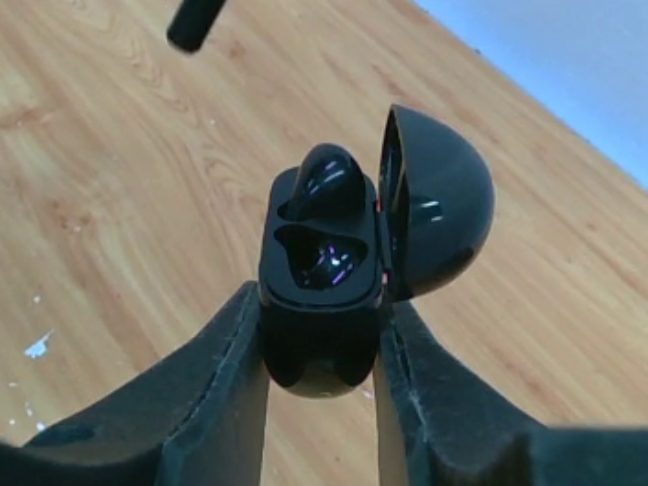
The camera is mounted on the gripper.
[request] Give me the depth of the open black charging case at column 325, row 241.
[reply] approximately 12.4cm
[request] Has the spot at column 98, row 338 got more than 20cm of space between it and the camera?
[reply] yes
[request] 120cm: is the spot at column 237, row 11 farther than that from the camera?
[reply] no
